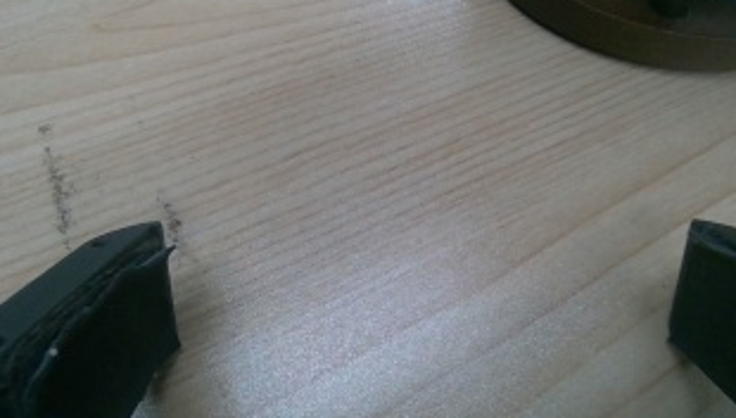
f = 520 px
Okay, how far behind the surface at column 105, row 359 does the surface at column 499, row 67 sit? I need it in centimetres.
5.6 cm
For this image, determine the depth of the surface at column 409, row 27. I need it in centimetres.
13.2 cm
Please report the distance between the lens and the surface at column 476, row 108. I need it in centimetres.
12.0 cm
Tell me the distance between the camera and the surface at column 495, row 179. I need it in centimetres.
11.2 cm
